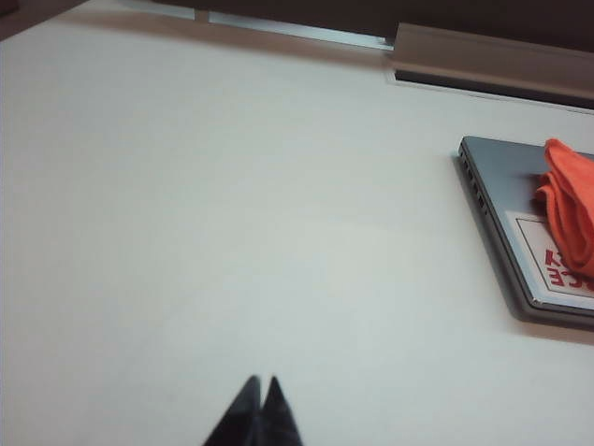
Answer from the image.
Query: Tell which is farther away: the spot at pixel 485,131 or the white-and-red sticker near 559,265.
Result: The spot at pixel 485,131.
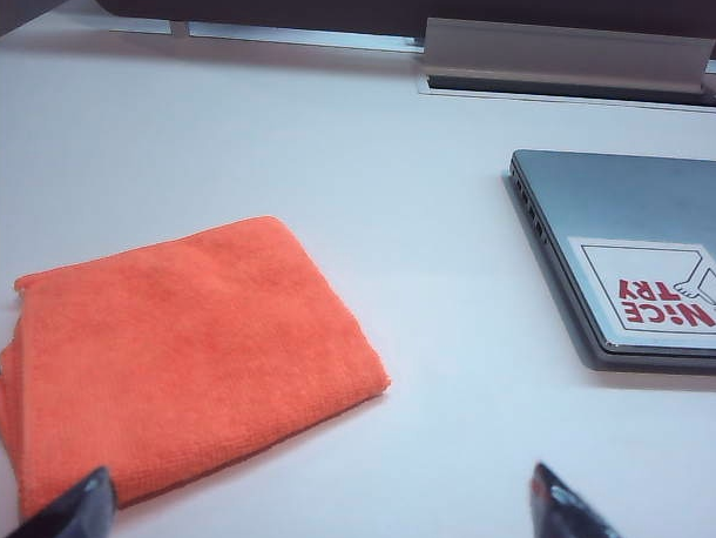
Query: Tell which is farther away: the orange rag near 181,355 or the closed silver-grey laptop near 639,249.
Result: The closed silver-grey laptop.
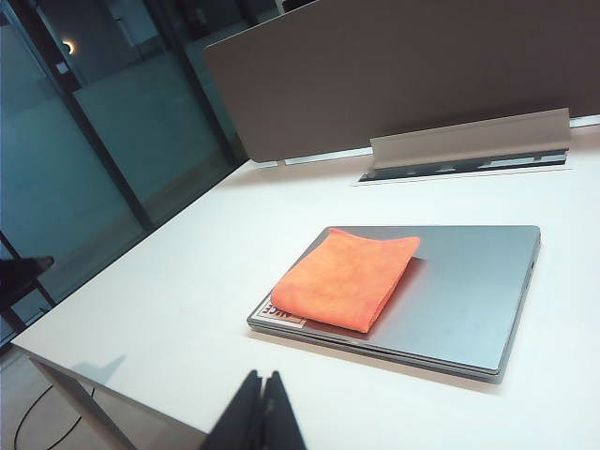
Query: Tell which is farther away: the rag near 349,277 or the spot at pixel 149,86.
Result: The spot at pixel 149,86.
